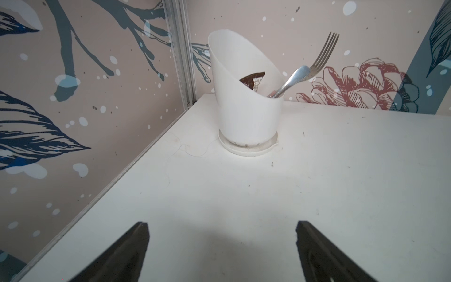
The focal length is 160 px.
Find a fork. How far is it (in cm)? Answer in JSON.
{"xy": [318, 65], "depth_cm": 23.4}
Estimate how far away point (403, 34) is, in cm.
33.3
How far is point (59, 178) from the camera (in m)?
0.242
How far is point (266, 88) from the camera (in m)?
0.289
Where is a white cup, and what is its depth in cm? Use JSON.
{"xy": [249, 112], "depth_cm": 23.1}
